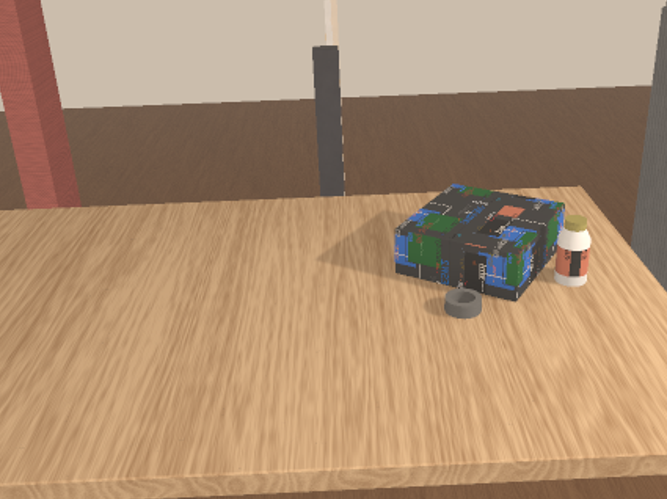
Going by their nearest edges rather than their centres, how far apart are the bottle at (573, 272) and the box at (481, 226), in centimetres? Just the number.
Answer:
2.2
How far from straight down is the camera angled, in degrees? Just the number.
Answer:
64
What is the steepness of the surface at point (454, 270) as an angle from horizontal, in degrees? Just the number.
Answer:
90
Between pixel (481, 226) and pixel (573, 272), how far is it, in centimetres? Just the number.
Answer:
14.4
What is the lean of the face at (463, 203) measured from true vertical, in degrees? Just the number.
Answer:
90
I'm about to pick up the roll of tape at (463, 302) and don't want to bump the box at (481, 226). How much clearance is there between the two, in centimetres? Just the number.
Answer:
2.6
